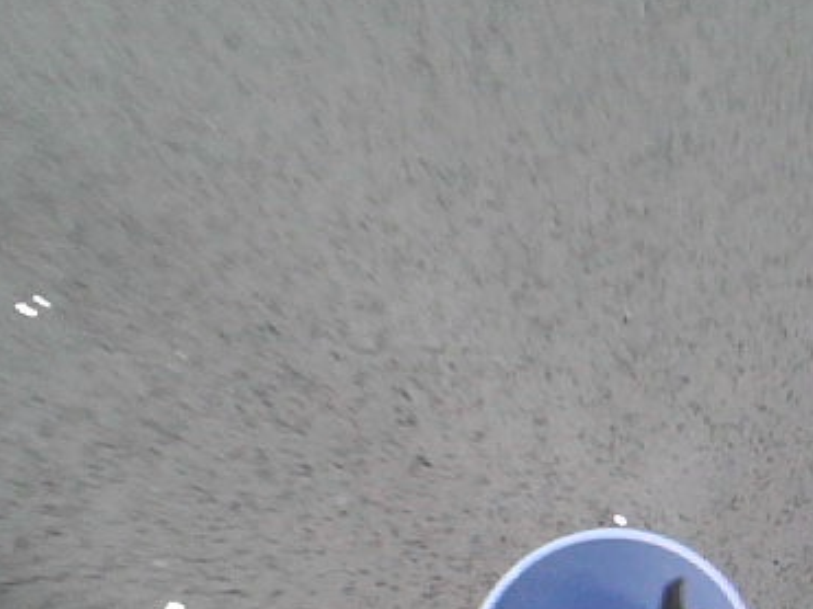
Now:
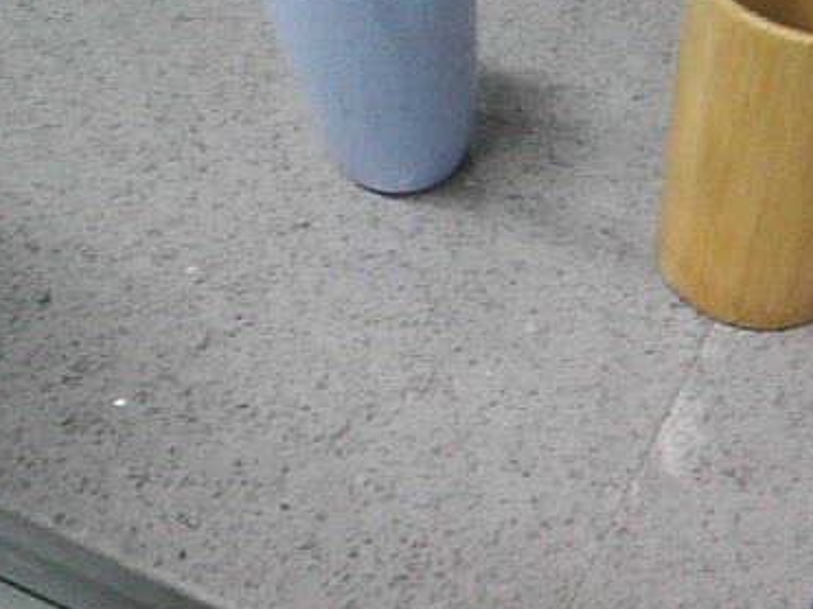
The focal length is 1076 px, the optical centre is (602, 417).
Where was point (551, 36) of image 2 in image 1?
out of view
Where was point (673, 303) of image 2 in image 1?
out of view
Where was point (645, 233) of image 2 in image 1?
out of view
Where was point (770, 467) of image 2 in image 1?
out of view
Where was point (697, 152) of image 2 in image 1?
out of view
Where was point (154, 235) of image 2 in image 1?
out of view
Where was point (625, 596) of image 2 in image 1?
out of view
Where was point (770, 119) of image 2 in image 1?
out of view
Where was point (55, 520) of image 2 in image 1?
out of view
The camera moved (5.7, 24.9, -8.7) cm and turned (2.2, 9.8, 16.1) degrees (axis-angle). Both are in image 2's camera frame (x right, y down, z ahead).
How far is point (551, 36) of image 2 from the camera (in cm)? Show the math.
In image 1: out of view, so can't triangulate
Depth by eye ≈ 50.0 cm
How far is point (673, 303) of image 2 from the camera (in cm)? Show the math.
In image 1: out of view, so can't triangulate
Depth by eye ≈ 41.6 cm
